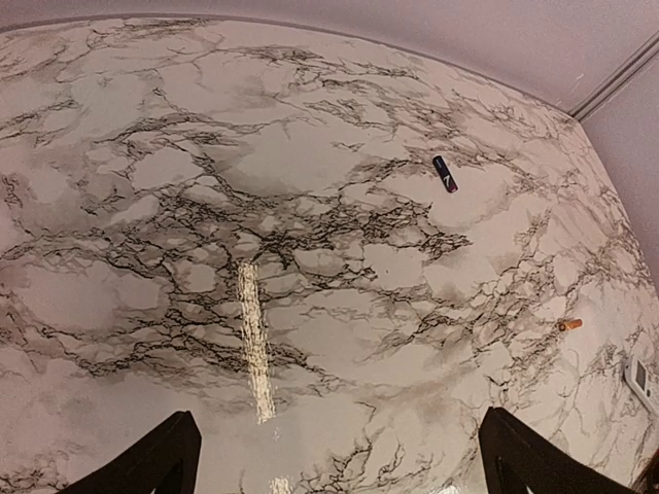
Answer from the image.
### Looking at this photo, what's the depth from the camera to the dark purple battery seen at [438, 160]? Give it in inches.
14.1 inches

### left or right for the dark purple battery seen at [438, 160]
Right

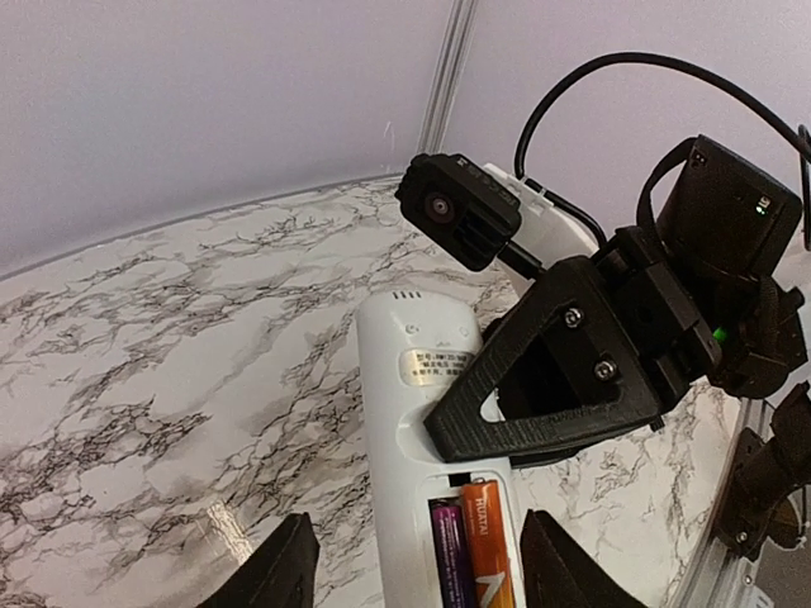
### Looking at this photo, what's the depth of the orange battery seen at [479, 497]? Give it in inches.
4.4 inches

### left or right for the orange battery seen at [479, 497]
Right

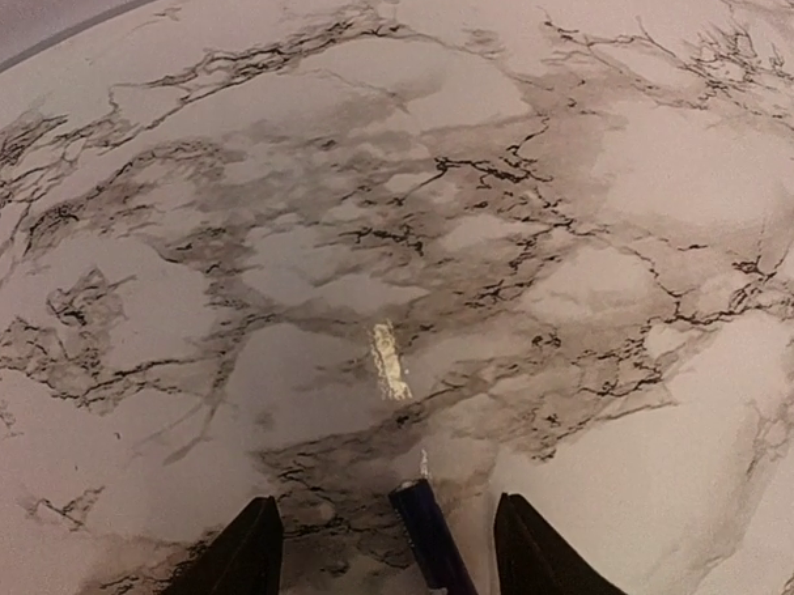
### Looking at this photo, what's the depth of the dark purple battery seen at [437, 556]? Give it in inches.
3.5 inches

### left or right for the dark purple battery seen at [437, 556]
Right

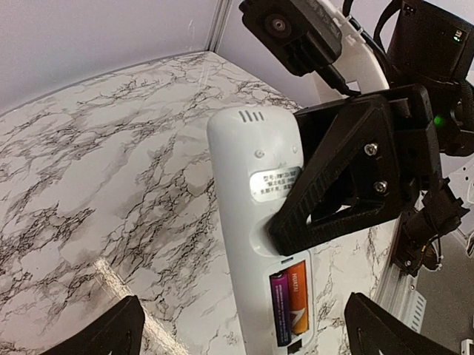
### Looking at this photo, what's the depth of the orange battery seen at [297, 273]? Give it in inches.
4.4 inches

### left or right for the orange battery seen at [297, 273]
Right

